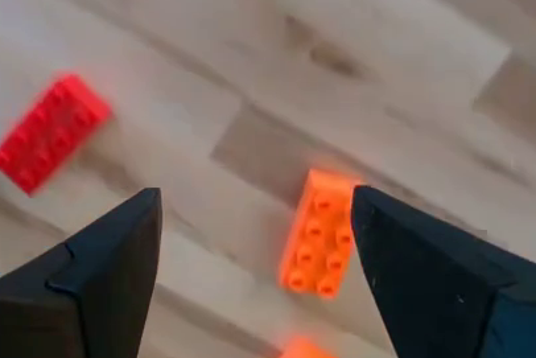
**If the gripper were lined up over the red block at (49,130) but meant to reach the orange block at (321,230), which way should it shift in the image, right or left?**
right

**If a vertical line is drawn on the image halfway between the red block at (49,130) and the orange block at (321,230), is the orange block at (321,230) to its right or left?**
right

